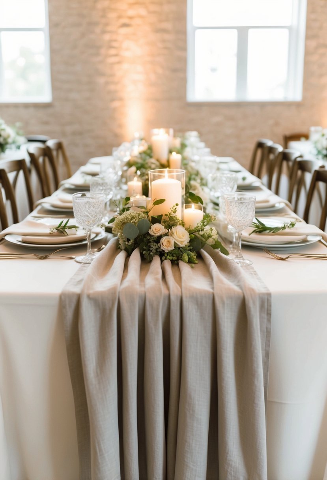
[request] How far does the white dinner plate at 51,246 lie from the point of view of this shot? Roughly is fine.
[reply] 2.0 metres.
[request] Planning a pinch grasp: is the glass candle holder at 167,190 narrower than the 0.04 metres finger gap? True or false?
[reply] False.
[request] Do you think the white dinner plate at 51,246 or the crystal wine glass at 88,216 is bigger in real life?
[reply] The white dinner plate.
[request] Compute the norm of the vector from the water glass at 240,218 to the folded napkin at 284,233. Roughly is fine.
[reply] 0.3 metres.
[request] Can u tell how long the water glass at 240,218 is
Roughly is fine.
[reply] 0.2 metres.
